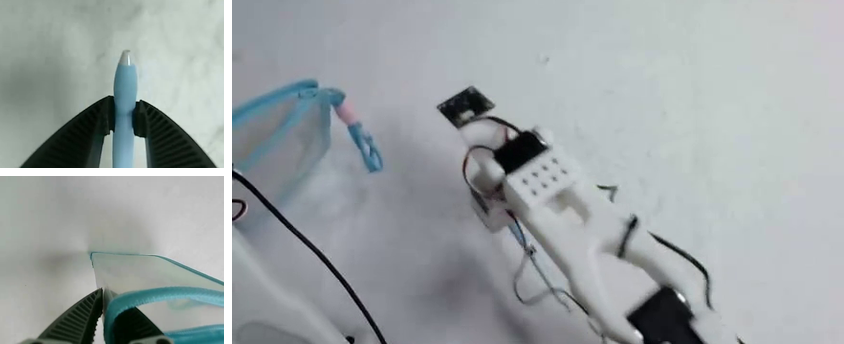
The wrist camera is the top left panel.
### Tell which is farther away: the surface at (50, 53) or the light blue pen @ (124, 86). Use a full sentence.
Given the surface at (50, 53) and the light blue pen @ (124, 86), the farther one from the lens is the surface at (50, 53).

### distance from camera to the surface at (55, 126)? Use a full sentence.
The surface at (55, 126) appears at a camera distance of 208 mm.

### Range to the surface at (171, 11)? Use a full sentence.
The range from the camera to the surface at (171, 11) is 162 mm.

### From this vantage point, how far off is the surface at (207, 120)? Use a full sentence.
The range from the camera to the surface at (207, 120) is 190 mm.

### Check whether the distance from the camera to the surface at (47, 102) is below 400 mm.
Yes

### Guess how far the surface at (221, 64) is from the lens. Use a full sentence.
The z-distance from the camera to the surface at (221, 64) is 172 mm.

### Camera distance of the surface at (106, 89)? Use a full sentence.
From the look of it, the surface at (106, 89) is 190 mm from the camera.

